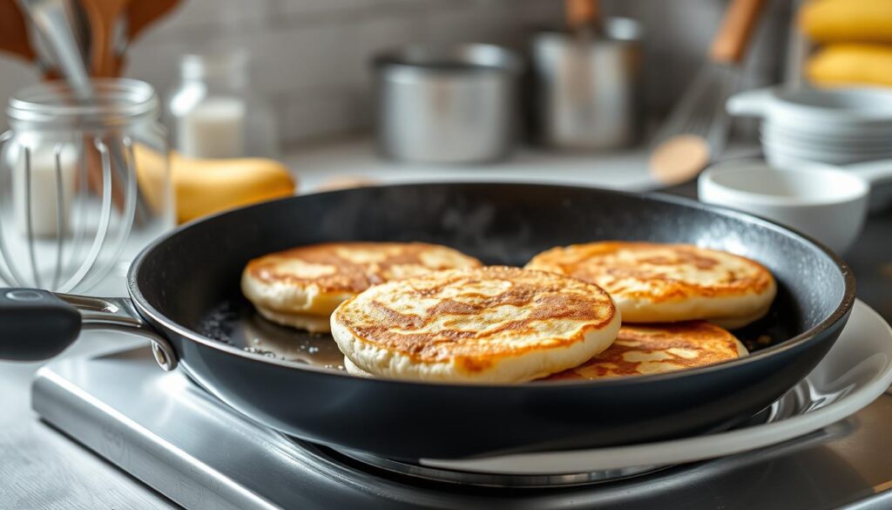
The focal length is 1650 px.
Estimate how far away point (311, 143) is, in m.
1.513
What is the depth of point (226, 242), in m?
0.858
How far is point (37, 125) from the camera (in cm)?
92.3
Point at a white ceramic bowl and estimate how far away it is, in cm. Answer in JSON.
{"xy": [792, 197], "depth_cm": 98.6}
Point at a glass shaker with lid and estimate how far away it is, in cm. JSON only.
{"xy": [219, 109], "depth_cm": 123.4}
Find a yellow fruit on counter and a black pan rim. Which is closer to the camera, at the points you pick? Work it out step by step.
Yellow fruit on counter: pixel (214, 180), depth ≈ 104.8 cm
Black pan rim: pixel (556, 384), depth ≈ 64.5 cm
Comparison: 64.5 < 104.8
Answer: black pan rim
